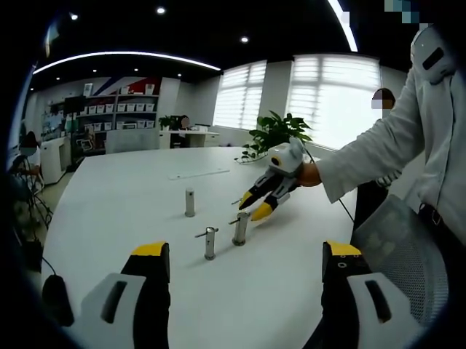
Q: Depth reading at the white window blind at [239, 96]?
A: Approximately 350.3 centimeters
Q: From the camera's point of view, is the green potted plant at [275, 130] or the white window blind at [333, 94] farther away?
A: The white window blind
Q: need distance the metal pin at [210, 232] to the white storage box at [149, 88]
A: Approximately 535.5 centimeters
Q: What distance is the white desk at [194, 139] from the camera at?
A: Approximately 351.2 centimeters
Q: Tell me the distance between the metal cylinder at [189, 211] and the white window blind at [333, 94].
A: Approximately 274.7 centimeters
